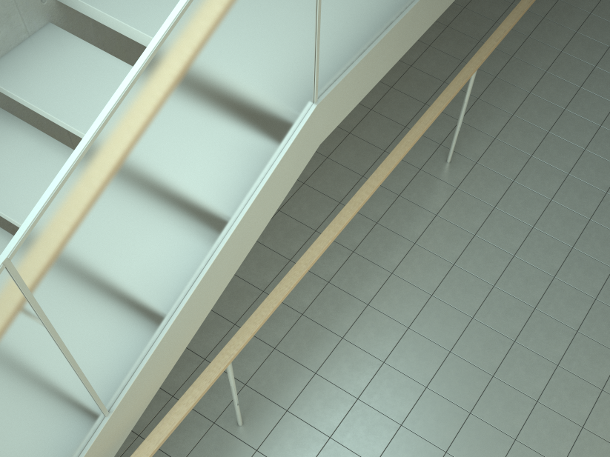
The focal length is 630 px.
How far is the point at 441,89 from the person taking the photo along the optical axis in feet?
18.8

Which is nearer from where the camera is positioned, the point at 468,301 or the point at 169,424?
the point at 169,424

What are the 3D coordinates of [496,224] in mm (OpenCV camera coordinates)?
(1415, -32, 4816)

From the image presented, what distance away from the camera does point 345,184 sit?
5036 millimetres

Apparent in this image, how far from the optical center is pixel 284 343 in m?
4.12

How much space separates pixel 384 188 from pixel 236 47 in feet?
9.18

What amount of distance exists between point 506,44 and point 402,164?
1769 millimetres

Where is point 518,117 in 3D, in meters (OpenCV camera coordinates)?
(1.75, -0.87, 5.55)

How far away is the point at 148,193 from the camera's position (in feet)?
7.37

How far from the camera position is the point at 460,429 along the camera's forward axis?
373 cm

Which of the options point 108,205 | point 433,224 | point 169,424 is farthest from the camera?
point 433,224

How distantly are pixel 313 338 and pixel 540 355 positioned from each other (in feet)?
5.01

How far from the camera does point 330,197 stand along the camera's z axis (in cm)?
495

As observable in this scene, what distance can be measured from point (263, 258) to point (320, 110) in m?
1.69

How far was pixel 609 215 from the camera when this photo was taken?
16.1 ft

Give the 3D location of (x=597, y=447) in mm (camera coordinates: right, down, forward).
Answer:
(1831, 1318, 3662)

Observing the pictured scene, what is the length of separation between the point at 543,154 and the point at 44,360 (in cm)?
434

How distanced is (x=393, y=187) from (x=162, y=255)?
9.35ft

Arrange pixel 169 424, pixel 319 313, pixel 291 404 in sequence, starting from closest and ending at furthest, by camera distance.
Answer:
pixel 169 424 < pixel 291 404 < pixel 319 313

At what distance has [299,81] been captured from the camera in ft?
9.31

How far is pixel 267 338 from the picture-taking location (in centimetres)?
414

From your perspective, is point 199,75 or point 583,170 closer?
point 199,75

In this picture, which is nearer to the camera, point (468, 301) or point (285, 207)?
point (468, 301)
